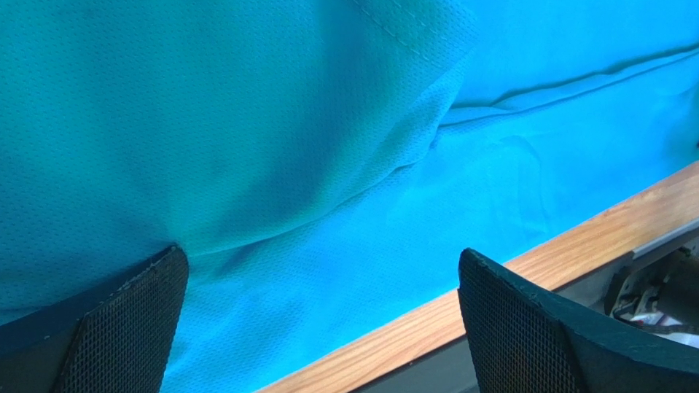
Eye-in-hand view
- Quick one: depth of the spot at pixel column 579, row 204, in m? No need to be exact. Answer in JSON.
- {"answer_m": 0.30}
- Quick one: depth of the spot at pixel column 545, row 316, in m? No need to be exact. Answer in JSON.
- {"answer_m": 0.09}
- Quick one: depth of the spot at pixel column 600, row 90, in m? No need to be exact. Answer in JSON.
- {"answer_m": 0.26}
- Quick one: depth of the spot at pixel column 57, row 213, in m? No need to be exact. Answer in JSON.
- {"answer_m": 0.12}
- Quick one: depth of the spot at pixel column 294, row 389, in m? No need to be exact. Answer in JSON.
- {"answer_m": 0.22}
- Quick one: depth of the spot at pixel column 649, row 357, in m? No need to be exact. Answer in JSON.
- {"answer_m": 0.07}
